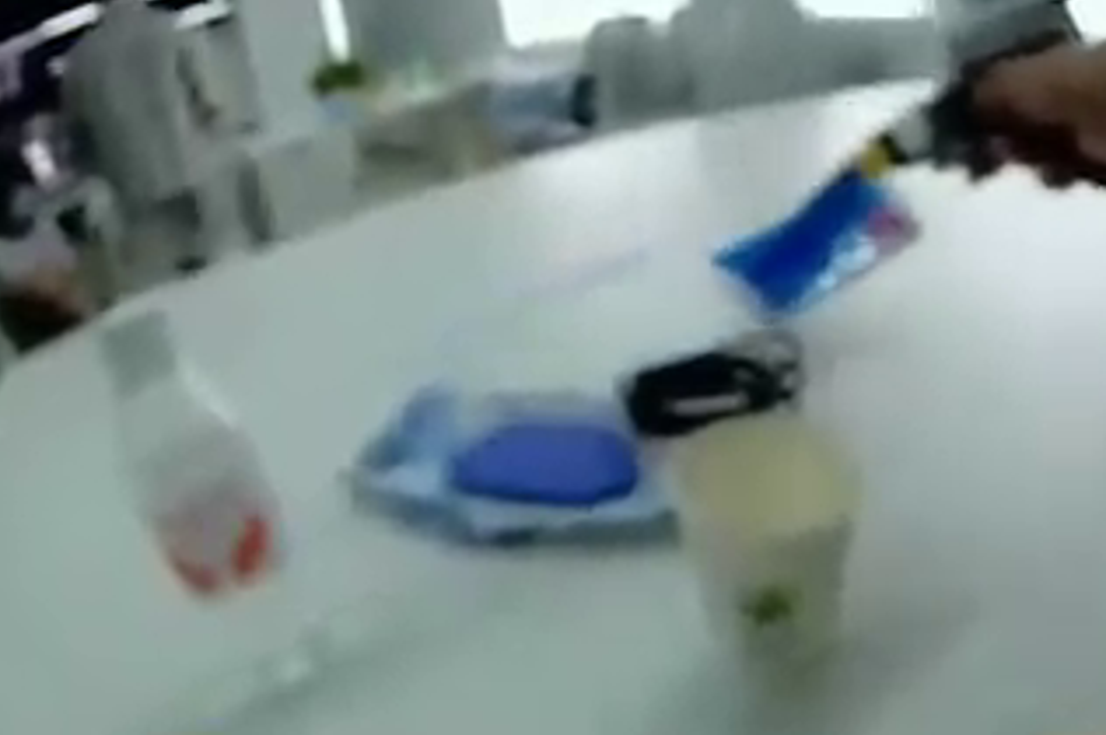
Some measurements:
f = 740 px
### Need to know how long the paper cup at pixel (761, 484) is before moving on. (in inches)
4 in

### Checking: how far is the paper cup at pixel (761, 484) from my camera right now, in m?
0.29 m

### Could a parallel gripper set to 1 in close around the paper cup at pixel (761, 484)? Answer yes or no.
no

